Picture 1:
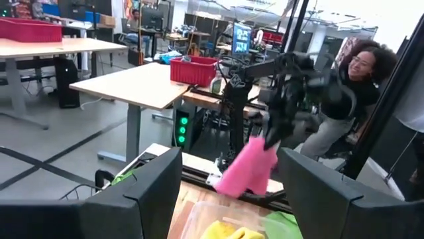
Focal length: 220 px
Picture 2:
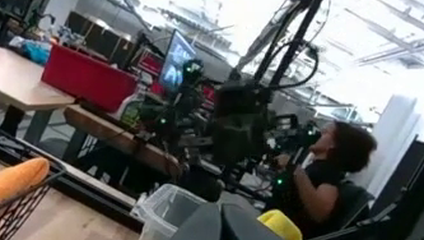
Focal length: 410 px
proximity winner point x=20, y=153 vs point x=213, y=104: point x=213, y=104
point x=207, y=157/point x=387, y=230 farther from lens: point x=387, y=230
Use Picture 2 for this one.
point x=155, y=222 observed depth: 0.4m
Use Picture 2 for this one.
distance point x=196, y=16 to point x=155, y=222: 5.6m
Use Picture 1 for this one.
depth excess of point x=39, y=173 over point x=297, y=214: 1.8m
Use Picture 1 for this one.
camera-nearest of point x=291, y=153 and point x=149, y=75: point x=291, y=153
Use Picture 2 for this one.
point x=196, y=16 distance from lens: 5.7m
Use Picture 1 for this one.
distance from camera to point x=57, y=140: 2.4m
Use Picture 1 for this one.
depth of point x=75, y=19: 4.2m
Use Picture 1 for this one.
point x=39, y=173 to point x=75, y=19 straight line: 3.5m
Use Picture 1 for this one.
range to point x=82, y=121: 2.9m
